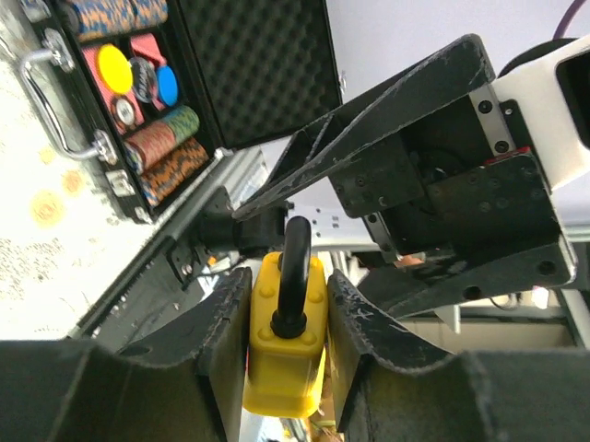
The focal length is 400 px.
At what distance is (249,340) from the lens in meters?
0.11

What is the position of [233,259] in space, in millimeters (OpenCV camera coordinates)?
(-103, 65, 666)

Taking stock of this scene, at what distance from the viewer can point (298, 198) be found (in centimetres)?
57.0

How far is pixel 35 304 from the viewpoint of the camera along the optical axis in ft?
1.17

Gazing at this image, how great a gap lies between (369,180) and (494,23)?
2.018 ft

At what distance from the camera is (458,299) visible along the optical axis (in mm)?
183

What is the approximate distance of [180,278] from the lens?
1.826 ft

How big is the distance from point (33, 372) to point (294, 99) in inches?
24.86

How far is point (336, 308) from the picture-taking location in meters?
0.10

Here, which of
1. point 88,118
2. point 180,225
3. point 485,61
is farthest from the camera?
point 180,225

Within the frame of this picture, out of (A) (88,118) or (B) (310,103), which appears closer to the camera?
(A) (88,118)

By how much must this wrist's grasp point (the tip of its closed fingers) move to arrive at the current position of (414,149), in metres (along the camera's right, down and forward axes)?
(0.064, -0.057, 0.054)

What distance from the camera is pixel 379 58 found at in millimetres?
730

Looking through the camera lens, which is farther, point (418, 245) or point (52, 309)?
point (52, 309)

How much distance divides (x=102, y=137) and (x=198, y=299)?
11.30 inches

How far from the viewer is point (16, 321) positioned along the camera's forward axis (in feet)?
1.11

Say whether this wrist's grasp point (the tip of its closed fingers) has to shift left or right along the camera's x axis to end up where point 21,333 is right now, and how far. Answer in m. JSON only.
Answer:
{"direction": "left", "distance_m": 0.236}

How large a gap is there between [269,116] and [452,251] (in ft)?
1.58

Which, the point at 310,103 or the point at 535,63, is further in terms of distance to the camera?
the point at 310,103

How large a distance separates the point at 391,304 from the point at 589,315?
5409 millimetres

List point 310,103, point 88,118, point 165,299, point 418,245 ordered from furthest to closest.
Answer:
point 310,103, point 165,299, point 88,118, point 418,245

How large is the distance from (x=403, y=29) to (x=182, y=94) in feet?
1.33

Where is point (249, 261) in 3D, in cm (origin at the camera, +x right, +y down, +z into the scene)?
(-6.8, 6.1, 58.9)

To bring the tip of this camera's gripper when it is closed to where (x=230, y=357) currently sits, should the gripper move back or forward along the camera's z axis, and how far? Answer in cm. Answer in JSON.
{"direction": "back", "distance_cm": 5.9}

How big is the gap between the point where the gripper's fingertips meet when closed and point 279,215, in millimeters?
407

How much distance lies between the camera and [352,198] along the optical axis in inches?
8.96

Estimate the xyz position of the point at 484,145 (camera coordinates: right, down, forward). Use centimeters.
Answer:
(9.1, -3.6, 18.9)
